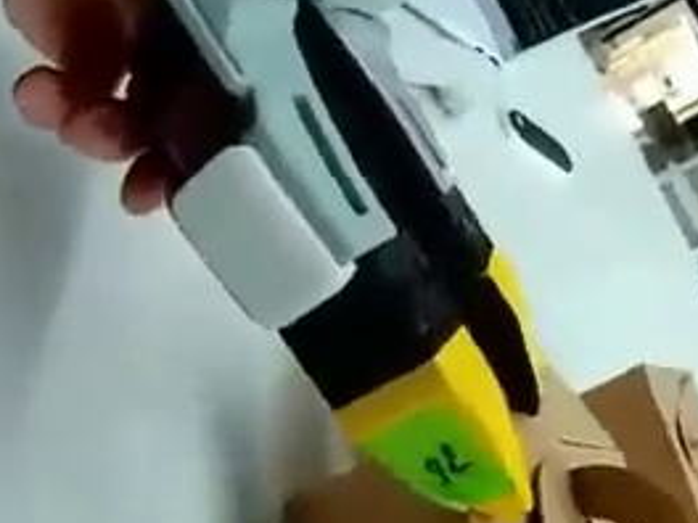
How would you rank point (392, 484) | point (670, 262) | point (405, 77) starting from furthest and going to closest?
point (670, 262)
point (405, 77)
point (392, 484)

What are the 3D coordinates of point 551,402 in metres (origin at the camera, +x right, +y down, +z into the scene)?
(0.066, 0.047, 0.171)

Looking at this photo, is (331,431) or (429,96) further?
(429,96)

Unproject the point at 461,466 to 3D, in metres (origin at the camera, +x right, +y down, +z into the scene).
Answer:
(0.022, 0.042, 0.109)

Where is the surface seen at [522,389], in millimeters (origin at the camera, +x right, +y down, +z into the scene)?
(50, 38, 155)

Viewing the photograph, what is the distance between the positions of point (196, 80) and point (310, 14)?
3.9 cm

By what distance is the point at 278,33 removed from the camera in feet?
0.350

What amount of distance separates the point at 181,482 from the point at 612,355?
0.394 meters

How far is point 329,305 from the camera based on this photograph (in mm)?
106

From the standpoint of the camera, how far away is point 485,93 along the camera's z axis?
1.722 ft

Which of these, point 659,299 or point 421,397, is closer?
point 421,397

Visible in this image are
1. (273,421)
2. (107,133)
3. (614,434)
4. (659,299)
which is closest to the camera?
(107,133)

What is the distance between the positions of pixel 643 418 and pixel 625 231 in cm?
50.2

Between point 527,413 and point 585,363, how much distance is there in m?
0.267

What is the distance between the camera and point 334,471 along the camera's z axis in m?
0.200

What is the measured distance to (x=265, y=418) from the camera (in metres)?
0.195

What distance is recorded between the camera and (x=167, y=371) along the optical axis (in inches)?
7.09

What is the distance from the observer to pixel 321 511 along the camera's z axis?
168mm

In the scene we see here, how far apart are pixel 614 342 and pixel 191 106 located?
45.9cm

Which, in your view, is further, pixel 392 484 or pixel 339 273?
pixel 392 484

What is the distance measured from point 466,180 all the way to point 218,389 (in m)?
0.270

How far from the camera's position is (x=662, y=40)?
14.050 ft

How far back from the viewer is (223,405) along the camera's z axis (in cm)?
18.7
